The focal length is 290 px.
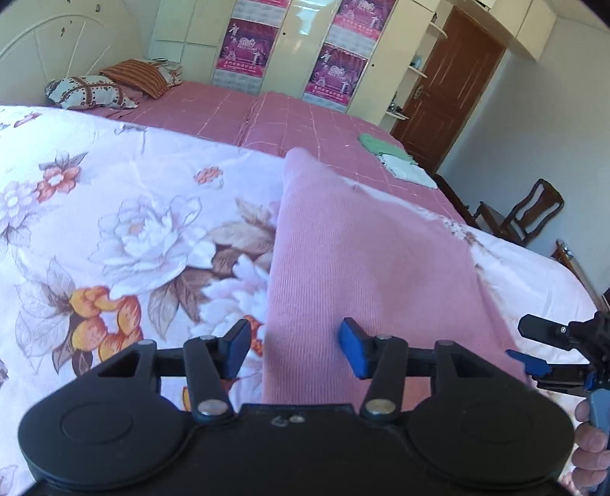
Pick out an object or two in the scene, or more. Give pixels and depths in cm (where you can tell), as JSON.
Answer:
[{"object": "pink garment", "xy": [366, 263]}, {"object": "floral quilt", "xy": [114, 229], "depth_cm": 19.2}]

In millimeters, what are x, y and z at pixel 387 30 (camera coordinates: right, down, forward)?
(694, -1783, 1602)

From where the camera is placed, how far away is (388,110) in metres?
2.26

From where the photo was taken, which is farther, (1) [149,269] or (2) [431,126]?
(2) [431,126]

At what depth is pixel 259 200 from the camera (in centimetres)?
27.6

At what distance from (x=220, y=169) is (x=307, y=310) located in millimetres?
206

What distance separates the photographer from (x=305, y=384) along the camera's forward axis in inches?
5.21

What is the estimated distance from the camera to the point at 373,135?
60.67 inches

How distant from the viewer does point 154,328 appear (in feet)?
0.51

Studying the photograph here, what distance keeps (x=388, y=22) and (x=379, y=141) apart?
123.4cm

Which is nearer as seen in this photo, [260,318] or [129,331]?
[129,331]

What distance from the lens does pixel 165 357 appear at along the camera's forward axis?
0.279ft

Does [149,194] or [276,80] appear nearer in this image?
[149,194]

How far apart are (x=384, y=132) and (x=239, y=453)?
1.98 meters

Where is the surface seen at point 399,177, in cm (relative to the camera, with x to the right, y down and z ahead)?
(44.2, -35.6, 115.1)

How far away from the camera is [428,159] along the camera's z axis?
2926 mm

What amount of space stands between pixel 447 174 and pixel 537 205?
4.703 feet

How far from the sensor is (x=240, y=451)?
48 millimetres
